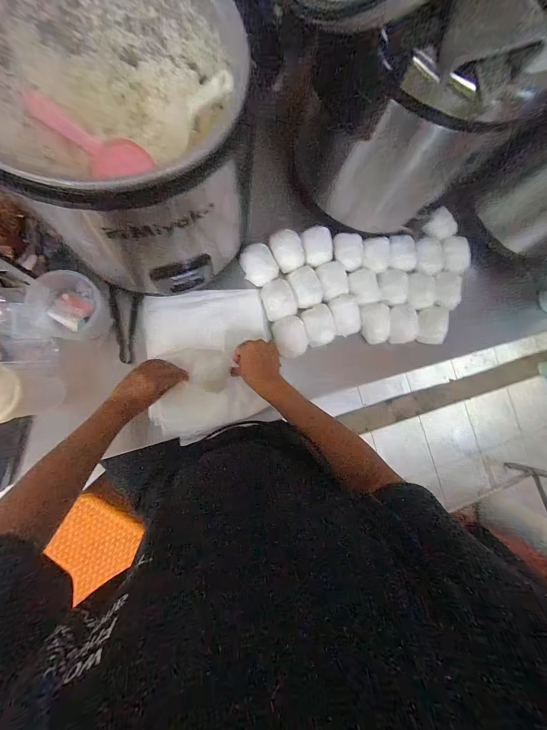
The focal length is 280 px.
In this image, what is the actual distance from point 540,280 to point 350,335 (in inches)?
22.02

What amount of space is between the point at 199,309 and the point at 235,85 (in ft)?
1.234

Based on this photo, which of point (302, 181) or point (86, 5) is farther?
point (302, 181)

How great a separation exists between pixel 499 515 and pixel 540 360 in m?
0.934

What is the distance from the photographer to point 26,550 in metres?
0.302

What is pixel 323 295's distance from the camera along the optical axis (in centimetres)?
62.8

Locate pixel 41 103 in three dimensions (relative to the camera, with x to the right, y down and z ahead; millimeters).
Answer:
(-327, -368, 389)

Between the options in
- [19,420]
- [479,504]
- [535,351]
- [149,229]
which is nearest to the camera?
[149,229]

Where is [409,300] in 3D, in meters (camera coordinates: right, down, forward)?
(0.323, -0.152, 0.656)

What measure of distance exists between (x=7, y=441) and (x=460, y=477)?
1.817 m

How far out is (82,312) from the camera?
1.817 ft

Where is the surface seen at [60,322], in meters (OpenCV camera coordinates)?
(-0.411, -0.083, 0.534)

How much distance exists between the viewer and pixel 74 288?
1.778 ft

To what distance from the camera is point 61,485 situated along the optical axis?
0.395 metres

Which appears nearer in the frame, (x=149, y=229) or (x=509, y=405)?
(x=149, y=229)

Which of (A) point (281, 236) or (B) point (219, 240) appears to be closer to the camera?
(B) point (219, 240)

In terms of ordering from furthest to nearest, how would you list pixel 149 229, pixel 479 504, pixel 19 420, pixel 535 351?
pixel 535 351
pixel 479 504
pixel 19 420
pixel 149 229

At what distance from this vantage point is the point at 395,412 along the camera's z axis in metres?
1.480

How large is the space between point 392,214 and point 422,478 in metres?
1.401

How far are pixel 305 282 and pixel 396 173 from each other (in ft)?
0.905

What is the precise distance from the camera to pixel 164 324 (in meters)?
0.593

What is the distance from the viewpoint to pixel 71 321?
54.2 cm

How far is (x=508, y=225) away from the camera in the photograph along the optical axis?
753mm
